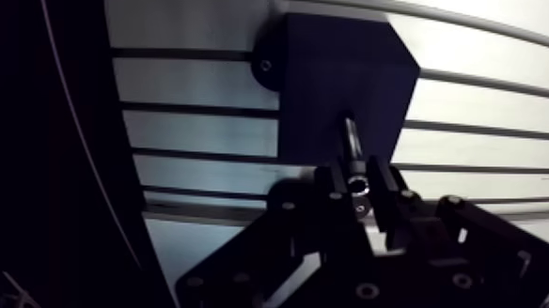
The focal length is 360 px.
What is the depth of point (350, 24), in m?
0.23
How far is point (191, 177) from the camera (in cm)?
33.3
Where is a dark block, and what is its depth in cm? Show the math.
Location: (341, 90)
Endpoints: (281, 89), (414, 88)
Size in the image = sqrt((414 - 281)^2 + (89 - 88)^2) = 133 px
Physical size: about 7.5 cm
Depth = focal length * physical size / size in the image = 360 * 7.5 / 133 = 20.3 cm
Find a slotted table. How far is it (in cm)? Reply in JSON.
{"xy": [515, 78], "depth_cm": 26.8}
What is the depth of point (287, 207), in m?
0.13
